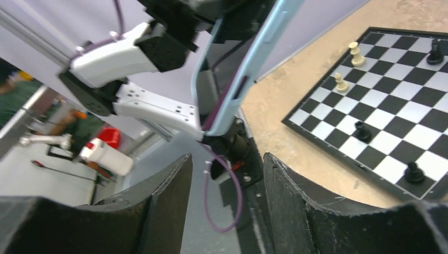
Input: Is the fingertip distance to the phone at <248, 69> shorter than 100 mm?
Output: Yes.
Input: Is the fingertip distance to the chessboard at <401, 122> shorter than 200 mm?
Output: No.
